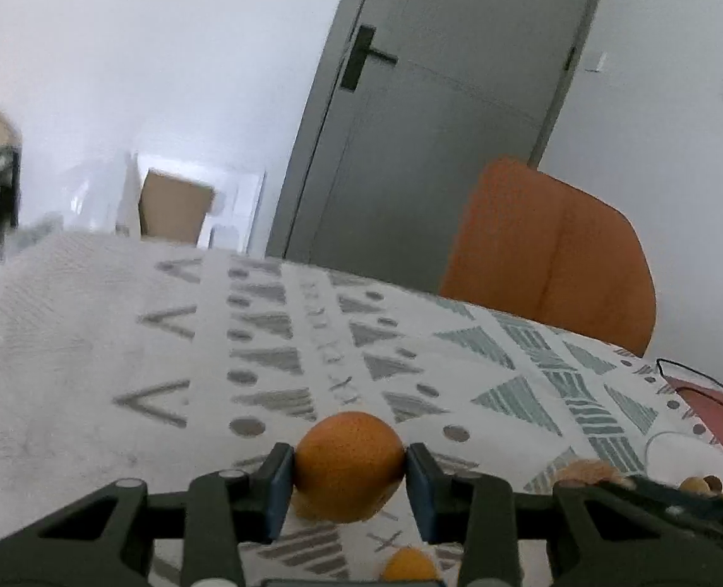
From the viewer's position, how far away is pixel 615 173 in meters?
1.272

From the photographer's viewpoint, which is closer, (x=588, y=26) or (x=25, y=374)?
(x=25, y=374)

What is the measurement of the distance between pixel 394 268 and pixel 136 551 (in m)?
1.716

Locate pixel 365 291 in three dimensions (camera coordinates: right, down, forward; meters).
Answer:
(0.004, -0.002, 0.438)

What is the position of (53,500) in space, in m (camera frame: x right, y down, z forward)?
(-0.131, 0.084, 0.153)

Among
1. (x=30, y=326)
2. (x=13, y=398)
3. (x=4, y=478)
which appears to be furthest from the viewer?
(x=30, y=326)

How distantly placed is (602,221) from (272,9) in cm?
118.5

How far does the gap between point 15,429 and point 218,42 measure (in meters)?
1.479

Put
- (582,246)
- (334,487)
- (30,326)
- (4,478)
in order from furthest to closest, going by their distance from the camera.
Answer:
(582,246) → (30,326) → (4,478) → (334,487)

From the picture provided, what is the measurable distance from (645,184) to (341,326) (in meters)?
1.189

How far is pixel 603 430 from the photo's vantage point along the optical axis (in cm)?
34.9

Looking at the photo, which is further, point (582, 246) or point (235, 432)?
point (582, 246)

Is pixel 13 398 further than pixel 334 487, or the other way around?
pixel 13 398

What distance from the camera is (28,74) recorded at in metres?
1.201

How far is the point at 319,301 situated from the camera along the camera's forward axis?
39.1 cm

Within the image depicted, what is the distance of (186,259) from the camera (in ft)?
1.283

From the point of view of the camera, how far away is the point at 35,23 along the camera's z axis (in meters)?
1.126

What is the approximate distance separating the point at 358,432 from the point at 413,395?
0.173m

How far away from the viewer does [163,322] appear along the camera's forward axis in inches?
11.67

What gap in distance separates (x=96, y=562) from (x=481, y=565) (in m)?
0.061

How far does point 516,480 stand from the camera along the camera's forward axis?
259 millimetres

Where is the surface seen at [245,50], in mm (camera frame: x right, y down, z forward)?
(-368, -797, 1353)

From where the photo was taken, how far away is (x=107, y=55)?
125.4 cm
